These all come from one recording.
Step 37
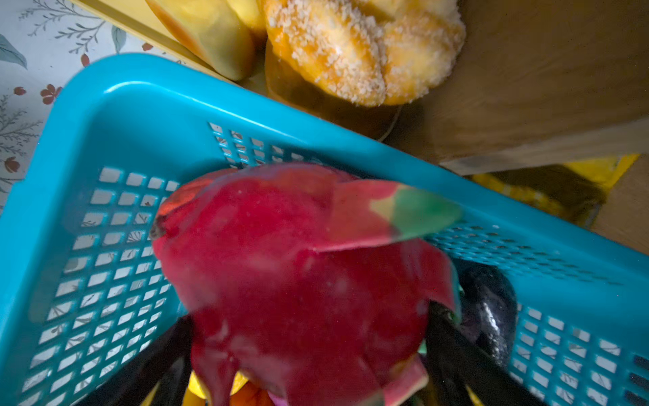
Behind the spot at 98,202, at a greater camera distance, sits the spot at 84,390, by 2.5 centimeters.
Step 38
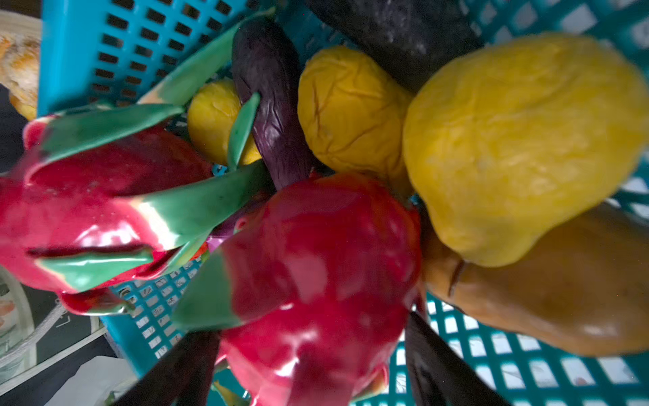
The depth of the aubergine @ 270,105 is 10.5 centimeters.
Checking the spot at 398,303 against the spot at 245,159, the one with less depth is the spot at 398,303.
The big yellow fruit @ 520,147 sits 5.3 centimeters from the camera.
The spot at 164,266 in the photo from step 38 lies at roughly 11.8 centimeters from the camera.
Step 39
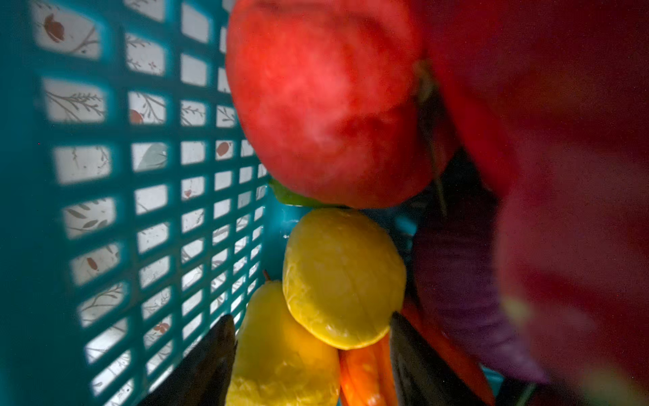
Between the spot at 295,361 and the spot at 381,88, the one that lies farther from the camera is the spot at 295,361.
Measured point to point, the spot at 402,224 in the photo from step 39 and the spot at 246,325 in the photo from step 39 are 9.7 centimeters apart.
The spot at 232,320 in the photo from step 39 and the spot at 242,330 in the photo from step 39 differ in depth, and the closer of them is the spot at 232,320 in the photo from step 39.
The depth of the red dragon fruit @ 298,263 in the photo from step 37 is 6.7 centimeters.
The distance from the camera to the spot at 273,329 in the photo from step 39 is 10.7 centimeters.
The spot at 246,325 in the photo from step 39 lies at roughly 11.3 centimeters from the camera.
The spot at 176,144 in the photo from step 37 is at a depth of 13.0 centimeters.
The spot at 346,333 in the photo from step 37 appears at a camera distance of 6.9 centimeters.
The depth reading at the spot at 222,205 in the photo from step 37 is 7.7 centimeters.
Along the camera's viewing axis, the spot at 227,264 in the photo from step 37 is 7.0 centimeters out.
